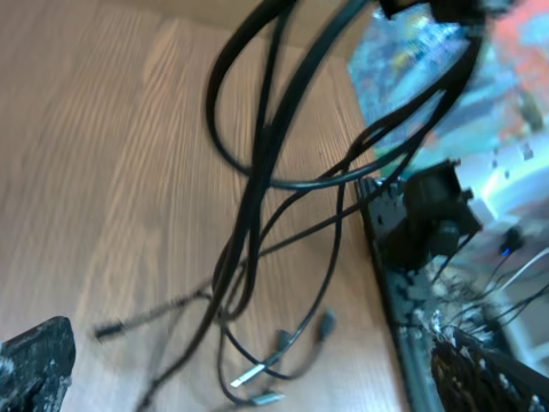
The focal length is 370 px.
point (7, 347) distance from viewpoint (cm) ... 7.0
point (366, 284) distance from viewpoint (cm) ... 50.7
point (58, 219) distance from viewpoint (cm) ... 43.1
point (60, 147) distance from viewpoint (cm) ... 49.5
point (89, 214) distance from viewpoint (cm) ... 44.7
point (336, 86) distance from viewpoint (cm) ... 79.6
